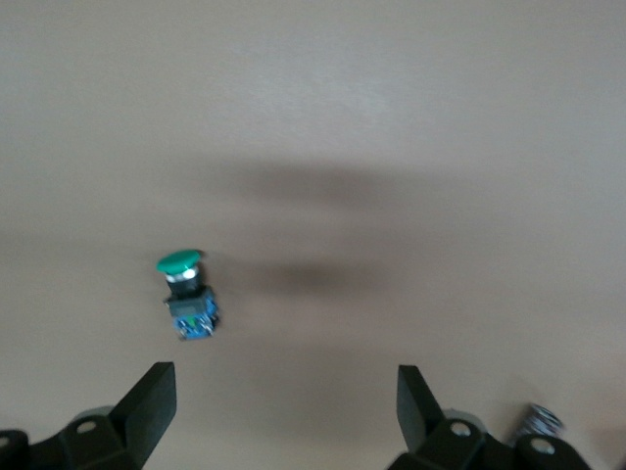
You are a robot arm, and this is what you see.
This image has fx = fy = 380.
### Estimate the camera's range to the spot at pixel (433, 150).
32.5 cm

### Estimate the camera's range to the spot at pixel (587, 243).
34.2 cm

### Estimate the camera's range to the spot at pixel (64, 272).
36.7 cm

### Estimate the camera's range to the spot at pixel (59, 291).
37.2 cm

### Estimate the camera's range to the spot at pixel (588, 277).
35.1 cm

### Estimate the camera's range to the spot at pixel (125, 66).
31.6 cm

